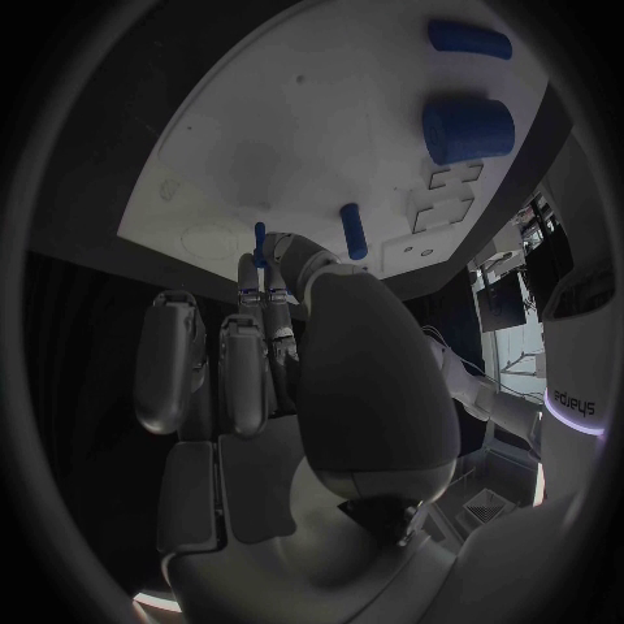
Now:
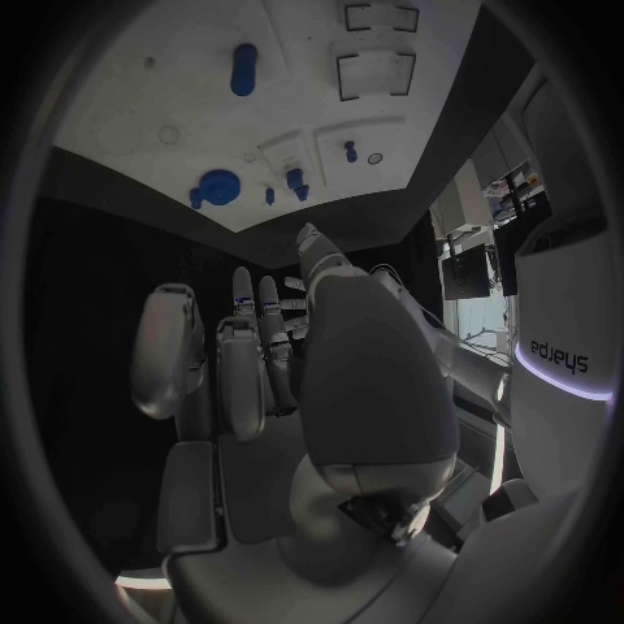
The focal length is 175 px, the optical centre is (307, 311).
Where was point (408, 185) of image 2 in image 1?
[451, 257]
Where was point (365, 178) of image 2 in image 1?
[416, 262]
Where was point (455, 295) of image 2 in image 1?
[492, 326]
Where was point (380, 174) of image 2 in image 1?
[428, 258]
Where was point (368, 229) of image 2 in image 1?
[411, 289]
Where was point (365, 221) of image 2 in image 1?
[410, 285]
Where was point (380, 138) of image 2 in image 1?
[433, 240]
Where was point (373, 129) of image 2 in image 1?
[429, 237]
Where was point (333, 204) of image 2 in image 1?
[385, 280]
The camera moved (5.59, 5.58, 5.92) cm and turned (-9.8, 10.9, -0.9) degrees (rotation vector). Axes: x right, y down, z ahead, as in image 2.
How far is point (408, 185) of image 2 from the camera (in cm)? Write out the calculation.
Same point in image 1: (451, 257)
Lens distortion: too large to triangulate
Depth ≈ 28.1 cm
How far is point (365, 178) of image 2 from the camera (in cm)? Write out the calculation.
Same point in image 1: (416, 262)
Lens distortion: too large to triangulate
Depth ≈ 25.7 cm
